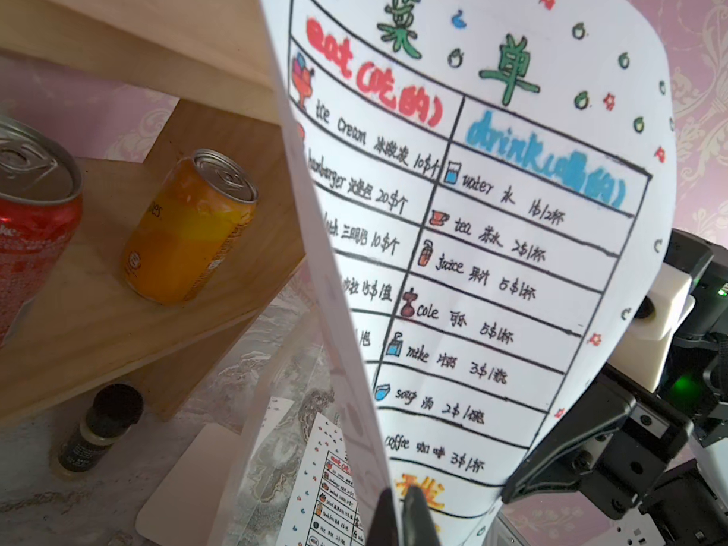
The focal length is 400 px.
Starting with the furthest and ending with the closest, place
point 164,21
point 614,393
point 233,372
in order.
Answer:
point 233,372, point 614,393, point 164,21

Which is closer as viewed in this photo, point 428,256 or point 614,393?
point 428,256

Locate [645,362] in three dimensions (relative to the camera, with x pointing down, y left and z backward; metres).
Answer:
(0.046, -0.154, -0.203)

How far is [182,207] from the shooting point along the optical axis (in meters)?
0.30

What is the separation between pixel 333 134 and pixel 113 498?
0.47 meters

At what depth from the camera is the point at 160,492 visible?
46.2 centimetres

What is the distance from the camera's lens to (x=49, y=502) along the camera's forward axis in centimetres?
40.3

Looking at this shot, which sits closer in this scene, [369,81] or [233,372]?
[369,81]

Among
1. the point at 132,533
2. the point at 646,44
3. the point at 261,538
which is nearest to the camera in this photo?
the point at 646,44

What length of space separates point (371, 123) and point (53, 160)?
18.3cm

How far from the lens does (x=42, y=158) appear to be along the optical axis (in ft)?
0.70

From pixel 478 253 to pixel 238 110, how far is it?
0.12 metres

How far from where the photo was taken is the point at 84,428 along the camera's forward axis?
392 mm

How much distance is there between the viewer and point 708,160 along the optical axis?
623 mm

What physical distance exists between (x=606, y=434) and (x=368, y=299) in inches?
6.35

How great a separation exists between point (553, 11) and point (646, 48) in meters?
0.03

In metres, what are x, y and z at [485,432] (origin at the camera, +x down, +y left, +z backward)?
(0.062, -0.051, -0.161)

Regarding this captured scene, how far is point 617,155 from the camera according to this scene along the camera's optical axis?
127mm

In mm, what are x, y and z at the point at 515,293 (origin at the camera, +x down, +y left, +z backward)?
(7, -56, -142)

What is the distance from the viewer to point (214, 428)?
0.55 m

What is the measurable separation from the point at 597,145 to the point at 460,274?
0.199 feet

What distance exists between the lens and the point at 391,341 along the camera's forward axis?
0.15 m

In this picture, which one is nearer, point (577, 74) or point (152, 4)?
point (577, 74)
